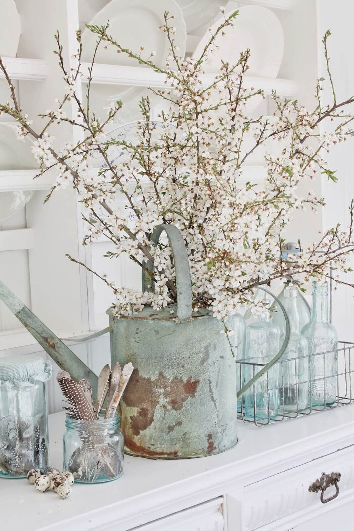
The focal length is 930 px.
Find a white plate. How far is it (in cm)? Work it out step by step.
Position in the image: (244, 37)
Edges: (192, 56), (283, 34)
Span in pixels = √((283 − 192)² + (56 − 34)²) = 94 px
True span ≈ 23.1 cm
Depth = focal length × true span ÷ span in pixels = 930 × 23.1 ÷ 94 = 228.5 cm
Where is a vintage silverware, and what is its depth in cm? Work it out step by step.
Position in the image: (113, 385)
Edges: (106, 418), (118, 362)
Span in pixels = √((118 − 106)² + (418 − 362)²) = 57 px
True span ≈ 9.8 cm
Depth = focal length × true span ÷ span in pixels = 930 × 9.8 ÷ 57 = 159.9 cm
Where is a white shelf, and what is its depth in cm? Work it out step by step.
Position in the image: (159, 78)
Edges: (83, 72), (296, 86)
Span in pixels = √((296 − 83)² + (86 − 72)²) = 213 px
True span ≈ 46.6 cm
Depth = focal length × true span ÷ span in pixels = 930 × 46.6 ÷ 213 = 203.5 cm
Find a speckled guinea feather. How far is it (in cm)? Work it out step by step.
Position in the image: (76, 400)
Edges: (62, 378), (87, 420)
Span in pixels = √((87 − 62)² + (420 − 378)²) = 49 px
True span ≈ 8.1 cm
Depth = focal length × true span ÷ span in pixels = 930 × 8.1 ÷ 49 = 153.7 cm
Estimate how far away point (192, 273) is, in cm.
162.5
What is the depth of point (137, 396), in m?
1.62
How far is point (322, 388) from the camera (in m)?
1.87
